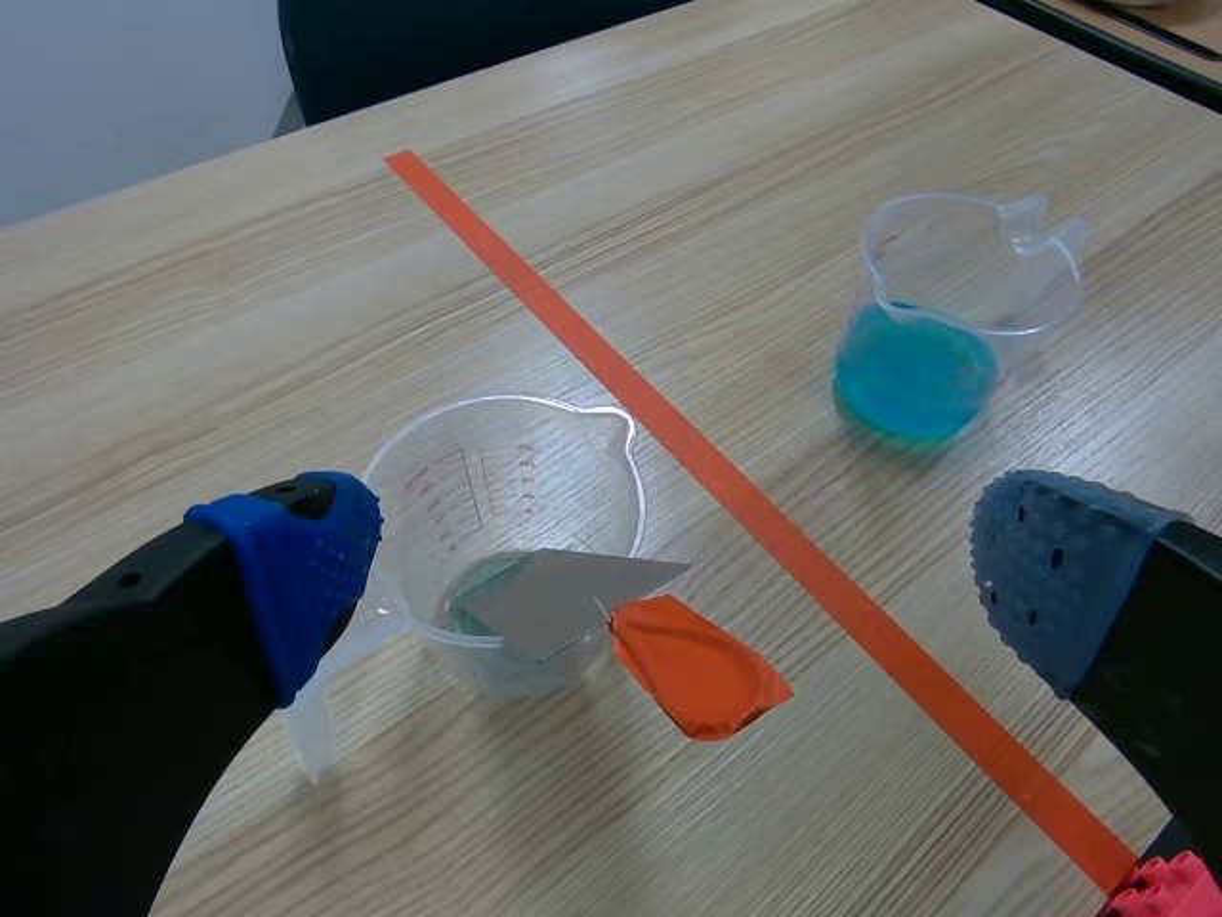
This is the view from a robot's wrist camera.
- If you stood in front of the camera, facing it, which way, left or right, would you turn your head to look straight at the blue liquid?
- left
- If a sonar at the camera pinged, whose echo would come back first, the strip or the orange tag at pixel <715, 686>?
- the orange tag
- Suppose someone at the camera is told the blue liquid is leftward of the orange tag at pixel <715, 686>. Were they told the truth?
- no
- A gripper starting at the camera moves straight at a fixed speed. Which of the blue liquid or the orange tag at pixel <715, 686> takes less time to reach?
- the orange tag
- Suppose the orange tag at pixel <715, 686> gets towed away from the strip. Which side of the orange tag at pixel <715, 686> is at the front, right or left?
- left
